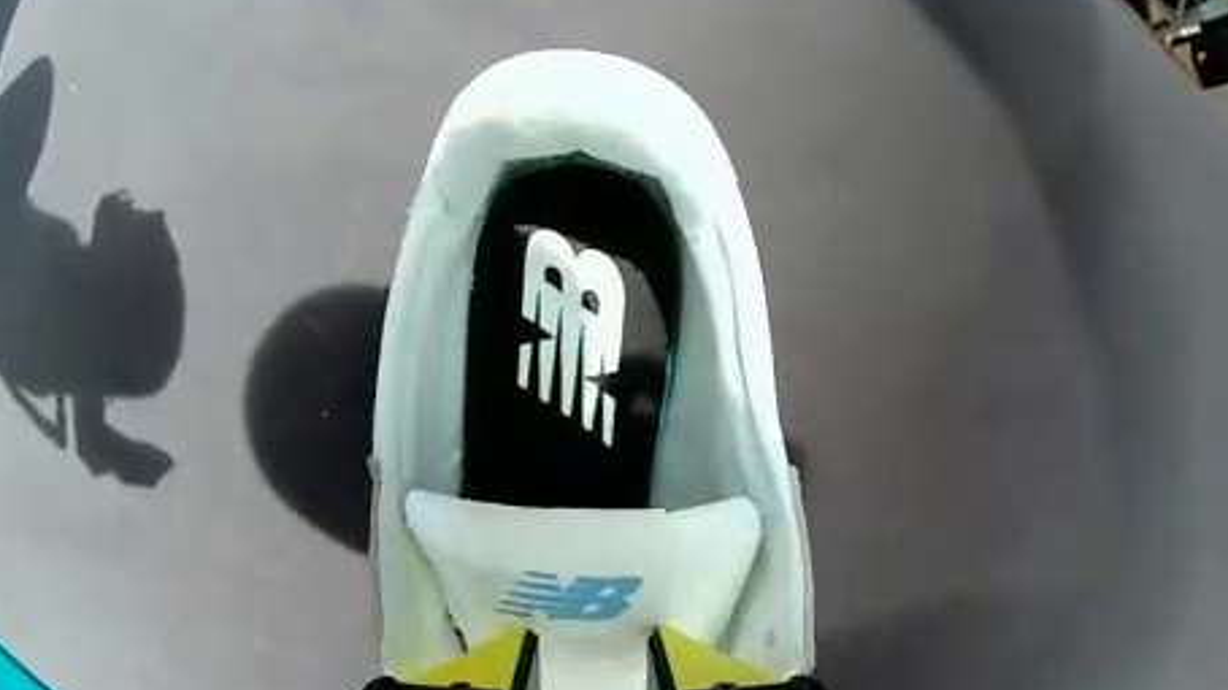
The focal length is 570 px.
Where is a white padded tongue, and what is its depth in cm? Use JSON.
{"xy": [561, 572], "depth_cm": 10.1}
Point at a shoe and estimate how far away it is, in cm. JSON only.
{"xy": [585, 480], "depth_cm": 16.0}
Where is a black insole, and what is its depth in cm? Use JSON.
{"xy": [574, 301], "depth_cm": 15.3}
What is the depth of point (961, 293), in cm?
20.0
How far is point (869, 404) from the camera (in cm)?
20.6
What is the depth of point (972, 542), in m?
0.215
